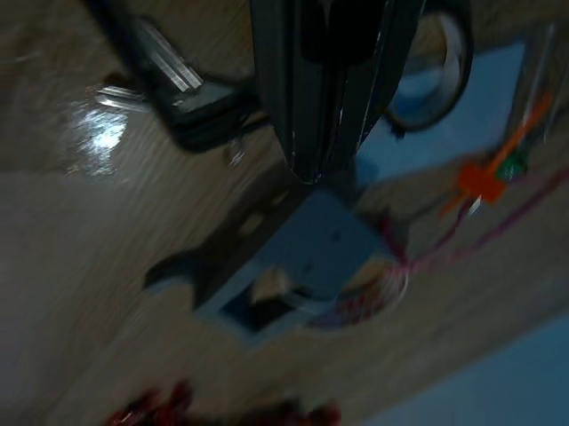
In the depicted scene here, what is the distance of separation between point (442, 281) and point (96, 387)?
0.290m

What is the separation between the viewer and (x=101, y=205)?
163 mm

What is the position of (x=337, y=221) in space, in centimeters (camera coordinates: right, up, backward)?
(2.4, -0.1, -16.1)

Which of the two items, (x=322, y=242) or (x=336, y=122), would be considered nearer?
(x=336, y=122)

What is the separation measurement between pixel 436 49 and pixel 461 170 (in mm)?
77

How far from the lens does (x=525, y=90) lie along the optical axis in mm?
167

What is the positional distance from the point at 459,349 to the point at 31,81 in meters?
0.453

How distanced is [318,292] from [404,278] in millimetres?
81

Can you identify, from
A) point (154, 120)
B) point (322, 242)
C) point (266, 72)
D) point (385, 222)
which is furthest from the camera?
point (385, 222)

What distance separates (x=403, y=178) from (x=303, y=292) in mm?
84

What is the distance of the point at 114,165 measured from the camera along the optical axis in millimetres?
151

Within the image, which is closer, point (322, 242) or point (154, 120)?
point (154, 120)

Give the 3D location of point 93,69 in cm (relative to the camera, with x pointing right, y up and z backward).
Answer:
(-6.9, 5.4, -12.4)

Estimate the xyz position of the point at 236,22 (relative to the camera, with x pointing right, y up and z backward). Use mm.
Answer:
(-18, 70, -124)

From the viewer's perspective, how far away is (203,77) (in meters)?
0.134

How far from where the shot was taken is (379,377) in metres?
0.407

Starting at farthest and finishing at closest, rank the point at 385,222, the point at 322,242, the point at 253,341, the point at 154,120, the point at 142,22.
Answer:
the point at 385,222 → the point at 253,341 → the point at 322,242 → the point at 154,120 → the point at 142,22

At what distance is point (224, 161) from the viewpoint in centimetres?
16.3

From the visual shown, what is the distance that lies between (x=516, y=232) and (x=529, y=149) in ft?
0.279

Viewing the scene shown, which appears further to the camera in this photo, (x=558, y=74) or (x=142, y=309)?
(x=142, y=309)

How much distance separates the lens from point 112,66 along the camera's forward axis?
0.125 meters

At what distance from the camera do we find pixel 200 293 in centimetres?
18.4

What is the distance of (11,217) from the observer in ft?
0.513
